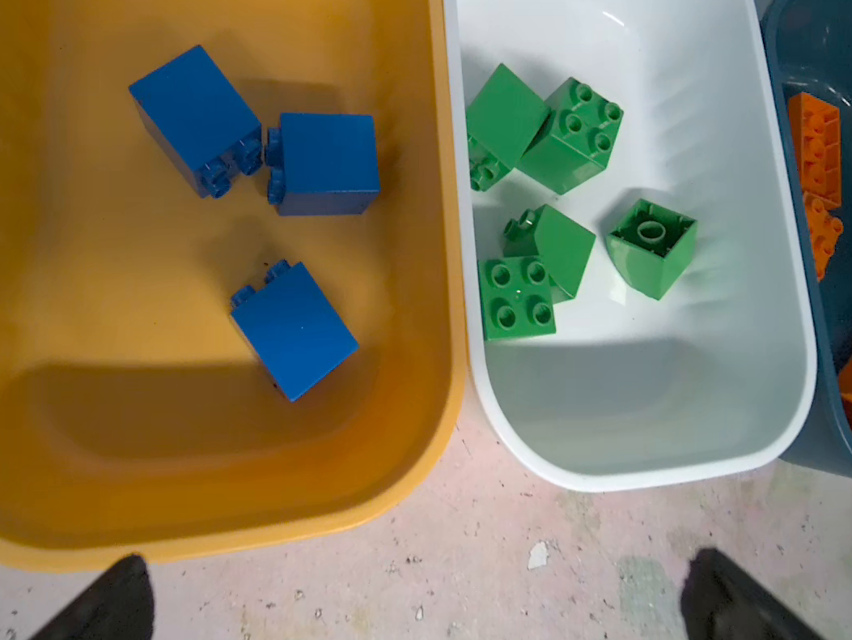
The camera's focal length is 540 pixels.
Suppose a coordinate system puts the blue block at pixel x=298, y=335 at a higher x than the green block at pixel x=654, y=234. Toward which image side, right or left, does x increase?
left
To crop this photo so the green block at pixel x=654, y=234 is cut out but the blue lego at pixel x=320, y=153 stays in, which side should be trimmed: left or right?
right
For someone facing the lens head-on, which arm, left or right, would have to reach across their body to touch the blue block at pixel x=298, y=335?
left
